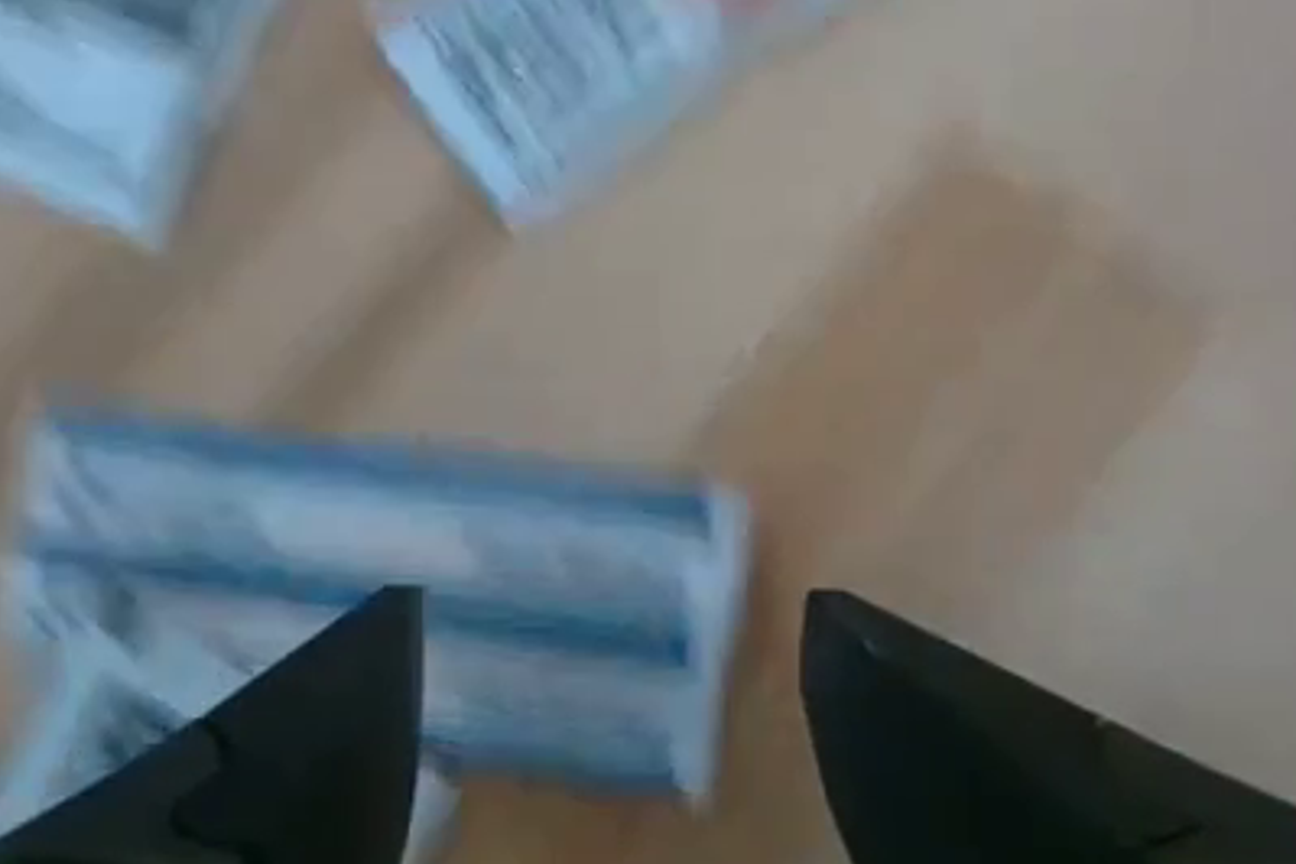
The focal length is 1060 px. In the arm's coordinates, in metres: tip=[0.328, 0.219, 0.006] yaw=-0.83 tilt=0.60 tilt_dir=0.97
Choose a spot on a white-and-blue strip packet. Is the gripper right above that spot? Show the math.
White-and-blue strip packet: at (521, 550)
Where the gripper would land: (624, 634)
Error right in the image ≈ -0.012 m
Error up in the image ≈ 0.009 m
Image right, in the arm's axes = (cos(yaw), sin(yaw)) = (cos(-0.83), sin(-0.83)) = (0.675, -0.738)
Image up, in the arm's axes = (-sin(yaw), cos(yaw)) = (0.738, 0.675)
Move = error right × image right + error up × image up = -0.012 × (0.675, -0.738) + 0.009 × (0.738, 0.675) = (-0.001, 0.015) m
New position = tip + move = (0.328, 0.219) + (-0.001, 0.015) = (0.327, 0.234) m
Length of the move = √((-0.001)² + 0.015²) = 0.015 m
Lined up (within 0.02 m)? 0.015 < 0.02, so yes
